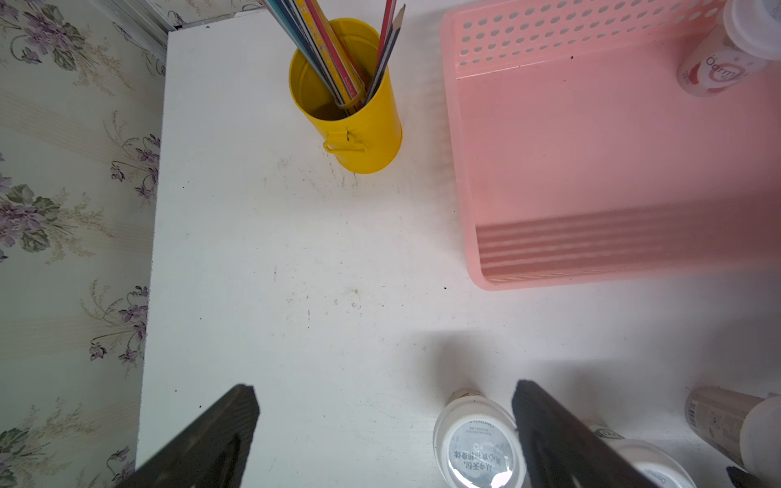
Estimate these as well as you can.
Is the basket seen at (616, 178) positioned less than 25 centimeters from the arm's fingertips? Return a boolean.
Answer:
false
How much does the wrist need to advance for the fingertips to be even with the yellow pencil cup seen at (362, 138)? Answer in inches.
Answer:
Close to 8.3 inches.
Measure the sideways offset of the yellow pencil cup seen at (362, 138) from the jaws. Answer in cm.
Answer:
About 2.2 centimeters left.
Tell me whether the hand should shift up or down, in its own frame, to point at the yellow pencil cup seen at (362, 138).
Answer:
Move the gripper up.
